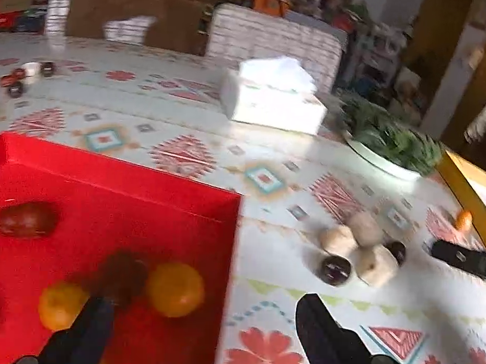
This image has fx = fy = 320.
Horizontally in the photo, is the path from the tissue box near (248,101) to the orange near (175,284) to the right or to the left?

left

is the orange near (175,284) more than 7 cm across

no

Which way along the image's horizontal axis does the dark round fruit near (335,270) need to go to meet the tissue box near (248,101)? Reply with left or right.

left

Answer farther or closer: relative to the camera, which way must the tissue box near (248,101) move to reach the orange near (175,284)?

closer

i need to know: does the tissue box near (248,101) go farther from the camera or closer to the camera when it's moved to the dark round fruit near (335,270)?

closer

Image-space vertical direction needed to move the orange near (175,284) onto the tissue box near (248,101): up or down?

up

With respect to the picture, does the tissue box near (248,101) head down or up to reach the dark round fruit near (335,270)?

down

